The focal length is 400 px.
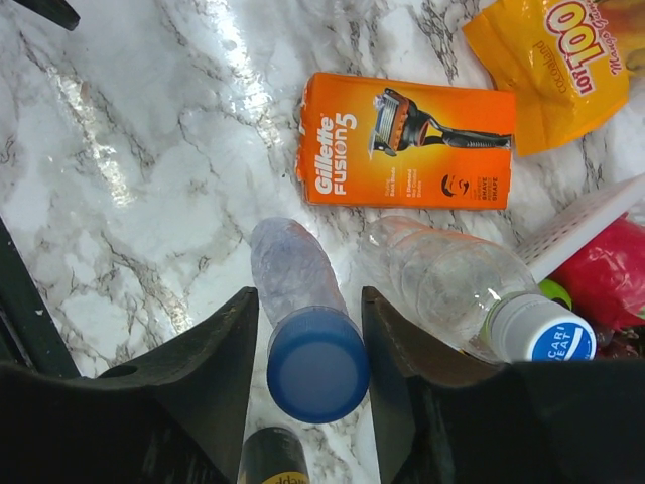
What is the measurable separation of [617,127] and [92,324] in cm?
50.9

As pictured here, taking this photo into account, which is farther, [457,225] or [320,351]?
[457,225]

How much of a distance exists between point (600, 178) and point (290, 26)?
1.071ft

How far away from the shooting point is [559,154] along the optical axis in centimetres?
37.4

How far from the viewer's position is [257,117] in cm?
31.8

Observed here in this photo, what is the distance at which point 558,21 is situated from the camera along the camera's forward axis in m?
0.284

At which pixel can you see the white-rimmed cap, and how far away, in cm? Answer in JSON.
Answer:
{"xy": [540, 335], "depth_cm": 14.4}

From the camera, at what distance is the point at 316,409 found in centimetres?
11.9

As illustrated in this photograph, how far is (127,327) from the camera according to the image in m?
0.318

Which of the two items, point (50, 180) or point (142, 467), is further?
point (50, 180)

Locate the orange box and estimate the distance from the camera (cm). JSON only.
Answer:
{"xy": [408, 140], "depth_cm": 32.1}

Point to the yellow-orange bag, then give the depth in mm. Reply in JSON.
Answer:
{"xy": [563, 72], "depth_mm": 295}

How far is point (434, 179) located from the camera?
32.9cm

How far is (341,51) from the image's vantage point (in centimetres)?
32.4

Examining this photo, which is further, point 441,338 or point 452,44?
point 452,44

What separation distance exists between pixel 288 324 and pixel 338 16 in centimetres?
28.7

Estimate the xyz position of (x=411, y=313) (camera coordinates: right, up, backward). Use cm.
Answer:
(4.9, -3.9, -22.4)

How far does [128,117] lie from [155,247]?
10.2cm

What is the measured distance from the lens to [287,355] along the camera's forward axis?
0.118 metres

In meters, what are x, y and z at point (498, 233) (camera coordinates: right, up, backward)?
(0.163, 0.010, -0.371)
